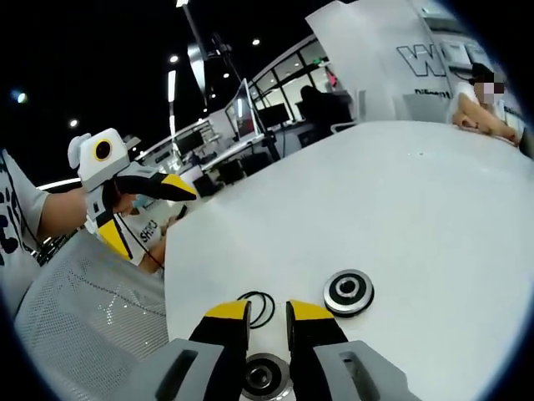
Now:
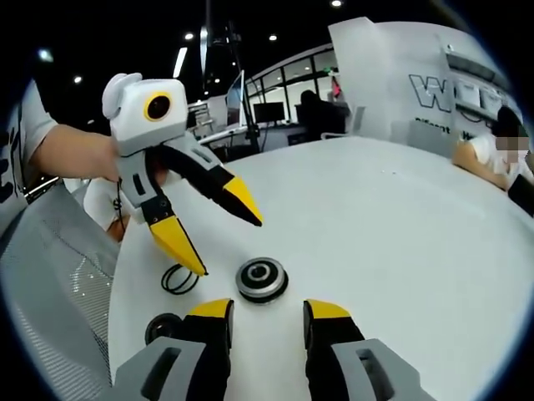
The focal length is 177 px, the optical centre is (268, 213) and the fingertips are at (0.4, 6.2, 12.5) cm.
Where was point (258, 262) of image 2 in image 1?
[341, 277]
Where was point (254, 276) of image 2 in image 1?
[342, 292]
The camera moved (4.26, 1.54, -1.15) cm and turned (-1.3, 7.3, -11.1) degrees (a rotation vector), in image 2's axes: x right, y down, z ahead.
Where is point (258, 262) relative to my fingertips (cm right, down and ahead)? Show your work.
In image 1: (341, 277)
Lens distortion: too large to triangulate
Depth by eye ≈ 15.2 cm
Right of the camera ≈ -0.9 cm
Down from the camera ≈ 4.4 cm
From the fingertips = (right, down, depth) - fingertips = (-0.9, 4.4, 15.2) - (0.4, 6.2, 12.5) = (-1.3, -1.8, 2.7) cm
Would closing now pinch that exact spot? no
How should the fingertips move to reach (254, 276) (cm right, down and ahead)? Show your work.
In image 1: (342, 292)
Lens distortion: too large to triangulate
Depth by eye ≈ 13.7 cm
Right of the camera ≈ -1.2 cm
Down from the camera ≈ 5.2 cm
From the fingertips = (right, down, depth) - fingertips = (-1.2, 5.2, 13.7) - (0.4, 6.2, 12.5) = (-1.6, -1.0, 1.2) cm
Would closing now pinch that exact spot? maybe
